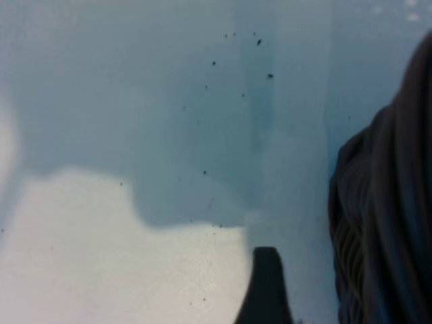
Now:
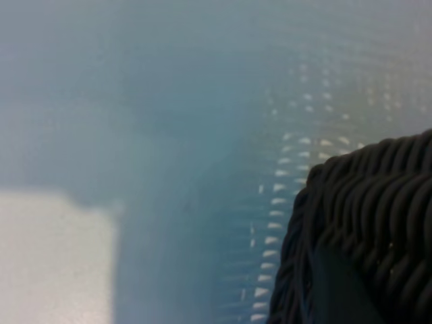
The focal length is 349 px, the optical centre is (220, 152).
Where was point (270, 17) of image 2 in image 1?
out of view
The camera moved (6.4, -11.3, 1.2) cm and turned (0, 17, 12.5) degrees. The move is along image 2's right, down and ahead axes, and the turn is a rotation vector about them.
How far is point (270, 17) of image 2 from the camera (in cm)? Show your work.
Same point in image 1: out of view, so can't triangulate
Depth ≈ 24.6 cm
